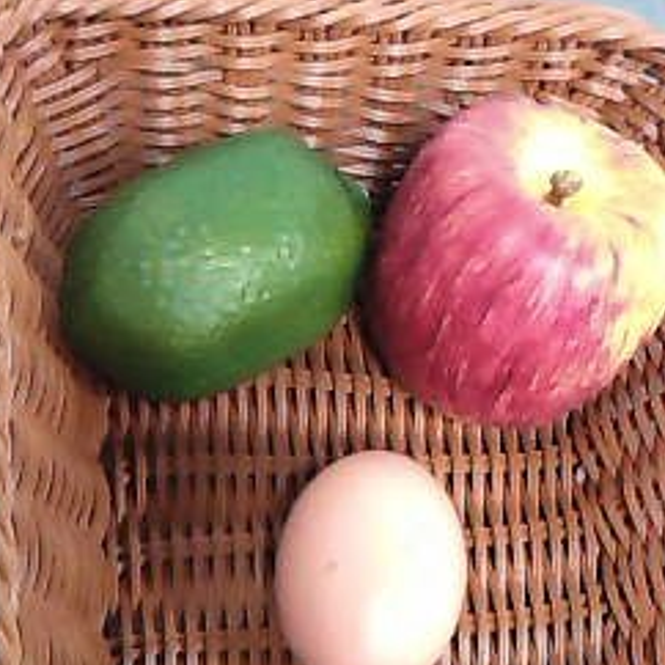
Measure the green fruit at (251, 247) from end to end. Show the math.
True size ~ 7.9 cm
Endpoints: (68, 339), (363, 192)
Size in pixels = sqrt((363 - 68)**2 + (339 - 192)**2) = 330 px
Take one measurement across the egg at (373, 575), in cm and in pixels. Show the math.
True size ~ 4.3 cm
Endpoints: (276, 575), (465, 575)
Size in pixels = 465 - 276 = 189 px
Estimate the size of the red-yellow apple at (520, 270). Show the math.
True size ~ 7.6 cm
Endpoints: (451, 408), (595, 121)
Size in pixels = sqrt((595 - 451)**2 + (408 - 121)**2) = 321 px
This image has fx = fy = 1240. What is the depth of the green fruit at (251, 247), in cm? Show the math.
Depth = focal length * true size / size in pixels = 1240 * 7.9 / 330 = 29.7 cm
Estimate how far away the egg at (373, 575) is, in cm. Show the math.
Depth = focal length * true size / size in pixels = 1240 * 4.3 / 189 = 28.2 cm
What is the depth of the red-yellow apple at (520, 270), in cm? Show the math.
Depth = focal length * true size / size in pixels = 1240 * 7.6 / 321 = 29.4 cm
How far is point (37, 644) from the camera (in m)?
0.249
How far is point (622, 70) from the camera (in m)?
0.330
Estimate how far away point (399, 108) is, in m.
0.334
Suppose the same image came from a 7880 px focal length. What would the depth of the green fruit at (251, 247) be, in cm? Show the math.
Depth = focal length * true size / size in pixels = 7880 * 7.9 / 330 = 188.6 cm
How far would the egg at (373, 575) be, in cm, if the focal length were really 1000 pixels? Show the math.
Depth = focal length * true size / size in pixels = 1000 * 4.3 / 189 = 22.8 cm
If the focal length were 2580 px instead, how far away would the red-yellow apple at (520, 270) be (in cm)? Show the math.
Depth = focal length * true size / size in pixels = 2580 * 7.6 / 321 = 61.1 cm
